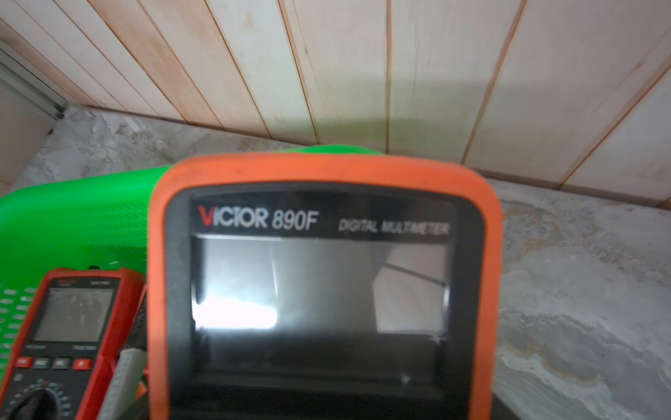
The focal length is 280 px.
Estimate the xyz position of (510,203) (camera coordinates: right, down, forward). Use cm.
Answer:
(13.9, -0.5, 23.3)

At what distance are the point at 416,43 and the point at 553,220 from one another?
6.32 inches

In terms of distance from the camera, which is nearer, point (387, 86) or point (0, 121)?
point (387, 86)

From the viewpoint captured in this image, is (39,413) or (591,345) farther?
(591,345)

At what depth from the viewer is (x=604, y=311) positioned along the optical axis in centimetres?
19.4

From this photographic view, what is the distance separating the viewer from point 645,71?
17.0 cm

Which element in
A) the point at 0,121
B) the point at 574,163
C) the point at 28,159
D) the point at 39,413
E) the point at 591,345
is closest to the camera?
the point at 39,413

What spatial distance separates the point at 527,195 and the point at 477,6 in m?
0.137

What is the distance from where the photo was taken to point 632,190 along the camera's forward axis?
0.758 feet

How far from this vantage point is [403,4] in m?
0.184

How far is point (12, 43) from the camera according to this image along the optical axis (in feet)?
1.132

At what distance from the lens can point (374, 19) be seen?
0.197 m

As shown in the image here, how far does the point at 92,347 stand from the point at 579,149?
365 mm

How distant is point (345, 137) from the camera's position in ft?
1.007

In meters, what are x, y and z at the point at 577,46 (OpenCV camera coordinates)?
(0.138, -0.087, 0.171)

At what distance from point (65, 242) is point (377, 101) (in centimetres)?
29.6

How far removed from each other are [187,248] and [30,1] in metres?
0.414

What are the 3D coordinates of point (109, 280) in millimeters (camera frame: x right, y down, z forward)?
(-160, 46, 185)

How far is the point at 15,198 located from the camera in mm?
202

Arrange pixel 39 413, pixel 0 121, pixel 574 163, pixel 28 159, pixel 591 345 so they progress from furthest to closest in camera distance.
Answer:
pixel 28 159 > pixel 0 121 > pixel 574 163 > pixel 591 345 > pixel 39 413

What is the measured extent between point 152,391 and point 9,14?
0.481 m

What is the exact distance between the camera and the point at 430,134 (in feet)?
0.865

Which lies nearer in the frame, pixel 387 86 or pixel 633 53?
pixel 633 53
